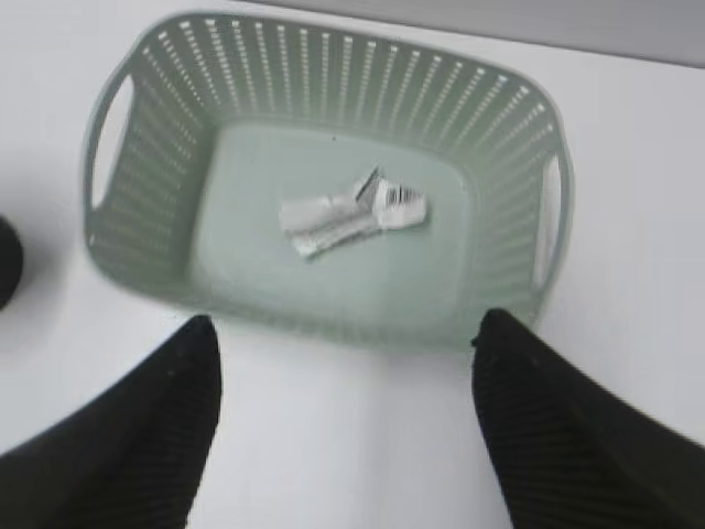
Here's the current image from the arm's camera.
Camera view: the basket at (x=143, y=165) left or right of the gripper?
Left.
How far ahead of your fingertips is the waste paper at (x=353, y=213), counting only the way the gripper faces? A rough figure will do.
Approximately 192 millimetres.
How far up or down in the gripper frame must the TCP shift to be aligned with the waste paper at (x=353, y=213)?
Down: 40 millimetres.
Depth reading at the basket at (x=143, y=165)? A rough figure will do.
Approximately 267 millimetres.
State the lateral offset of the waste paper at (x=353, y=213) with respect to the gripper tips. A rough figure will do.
Right: 6 millimetres.
